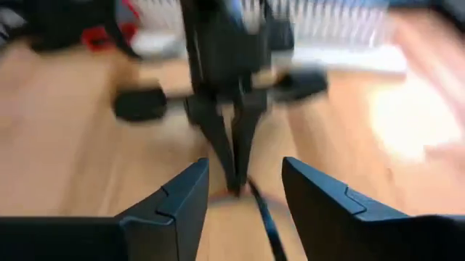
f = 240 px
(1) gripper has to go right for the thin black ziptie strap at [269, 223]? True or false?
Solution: True.
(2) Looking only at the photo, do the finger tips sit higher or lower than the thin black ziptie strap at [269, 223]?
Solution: Higher.
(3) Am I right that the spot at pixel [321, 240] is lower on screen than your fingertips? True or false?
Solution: True.
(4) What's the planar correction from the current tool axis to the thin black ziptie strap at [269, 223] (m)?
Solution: Right 0.024m, down 0.100m.
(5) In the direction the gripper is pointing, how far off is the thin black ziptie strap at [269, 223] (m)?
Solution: About 0.075m.
